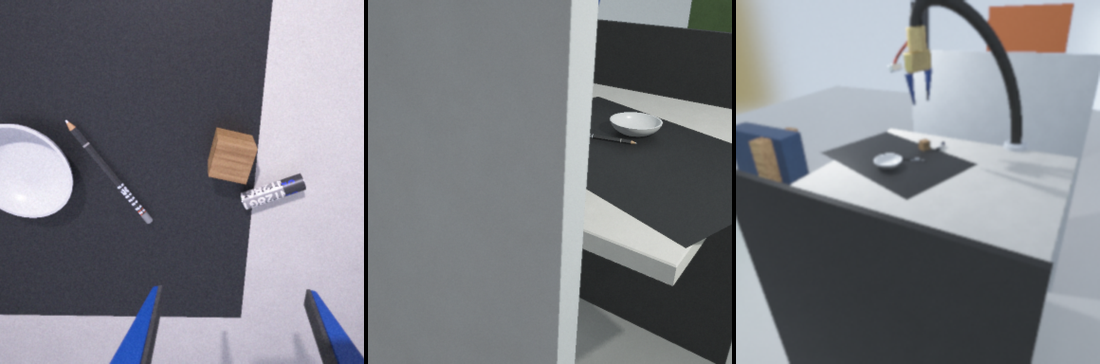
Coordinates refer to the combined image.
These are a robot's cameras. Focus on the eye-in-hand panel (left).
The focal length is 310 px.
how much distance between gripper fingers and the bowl 27.6 cm.
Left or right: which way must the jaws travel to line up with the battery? Right.
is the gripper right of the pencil Yes.
